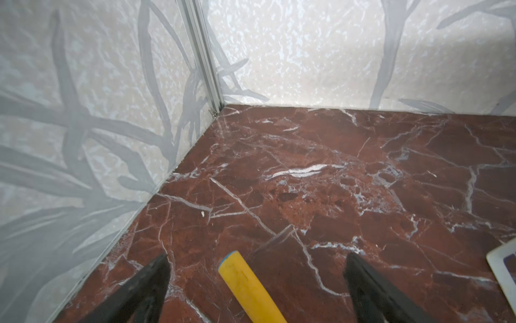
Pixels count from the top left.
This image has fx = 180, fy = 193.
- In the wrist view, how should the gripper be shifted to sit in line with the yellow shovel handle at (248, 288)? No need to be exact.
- Left 1cm, down 8cm.
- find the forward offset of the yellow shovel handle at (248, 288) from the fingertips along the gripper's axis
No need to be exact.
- 4cm.
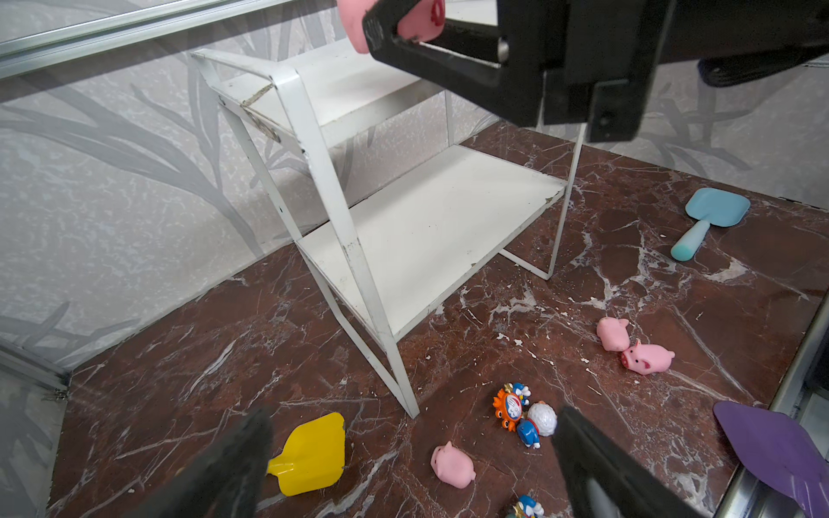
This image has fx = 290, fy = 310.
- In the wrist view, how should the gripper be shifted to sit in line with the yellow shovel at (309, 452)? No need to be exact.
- Left 12cm, down 27cm.
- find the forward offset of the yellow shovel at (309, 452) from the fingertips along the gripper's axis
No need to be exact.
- 15cm.
